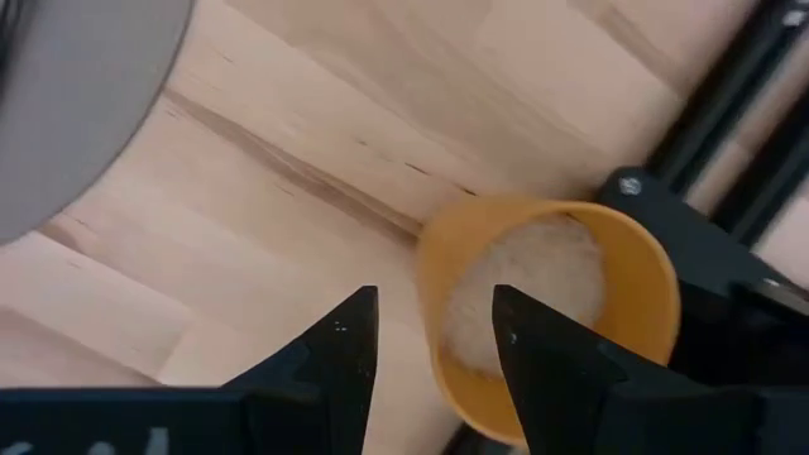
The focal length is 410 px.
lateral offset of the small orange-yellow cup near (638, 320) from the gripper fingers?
That's 0.087 metres right.
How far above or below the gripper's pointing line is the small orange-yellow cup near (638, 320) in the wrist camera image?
The small orange-yellow cup near (638, 320) is 0.037 metres down.
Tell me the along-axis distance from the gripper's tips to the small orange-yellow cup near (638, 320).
That'd be 0.047 metres.
